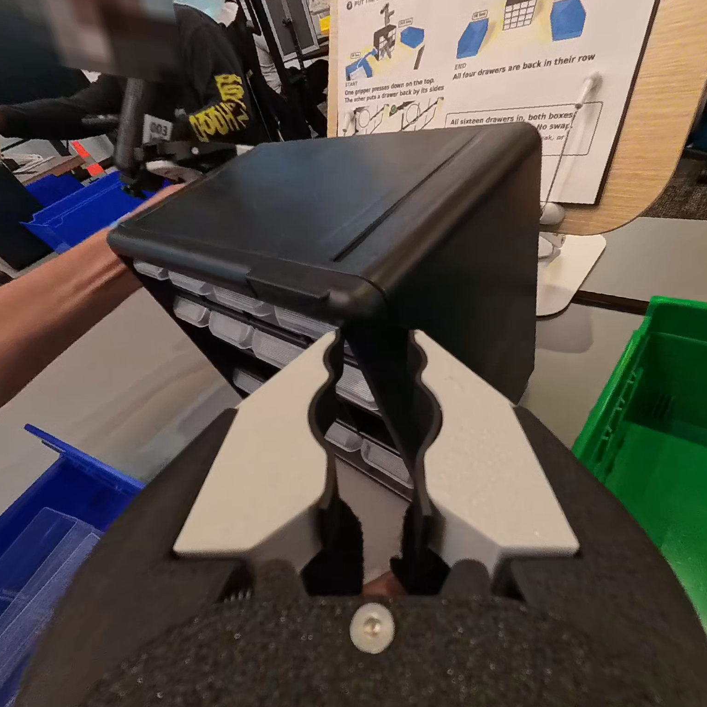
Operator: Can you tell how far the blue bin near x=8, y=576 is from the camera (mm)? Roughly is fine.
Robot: 335 millimetres
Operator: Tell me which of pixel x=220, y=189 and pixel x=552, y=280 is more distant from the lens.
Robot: pixel x=552, y=280
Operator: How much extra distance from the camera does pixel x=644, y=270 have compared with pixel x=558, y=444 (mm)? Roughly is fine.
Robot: 303 millimetres
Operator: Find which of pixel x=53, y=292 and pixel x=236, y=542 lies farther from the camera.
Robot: pixel x=53, y=292
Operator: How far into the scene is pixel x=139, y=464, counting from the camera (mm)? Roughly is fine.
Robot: 426 millimetres
